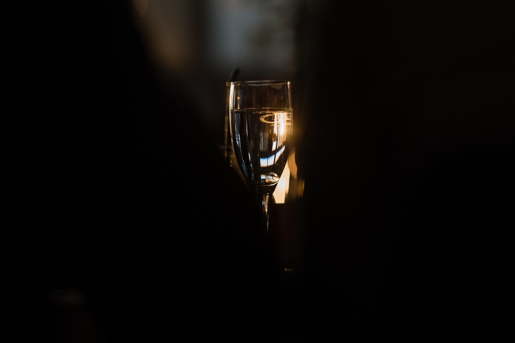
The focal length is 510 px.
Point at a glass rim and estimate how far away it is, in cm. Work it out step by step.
Location: (260, 82)
Edge pixels: (231, 82), (291, 81)
Apparent size = sqrt((291 - 231)^2 + (82 - 81)^2) = 60 px
True size ≈ 5.1 cm
Distance = focal length * true size / apparent size = 510 * 5.1 / 60 = 43.4 cm
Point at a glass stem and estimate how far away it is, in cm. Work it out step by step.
Location: (264, 210)
Edge pixels: (262, 194), (267, 234)
Apparent size = sqrt((267 - 262)^2 + (234 - 194)^2) = 40 px
True size ≈ 3.4 cm
Distance = focal length * true size / apparent size = 510 * 3.4 / 40 = 43.4 cm
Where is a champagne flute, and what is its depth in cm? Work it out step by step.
Location: (261, 134)
Edge pixels: (260, 81), (266, 232)
Apparent size = sqrt((266 - 260)^2 + (232 - 81)^2) = 151 px
True size ≈ 13.0 cm
Distance = focal length * true size / apparent size = 510 * 13.0 / 151 = 43.9 cm
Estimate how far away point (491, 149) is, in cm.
32.2
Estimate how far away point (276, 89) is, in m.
0.436
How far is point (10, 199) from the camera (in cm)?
50.9
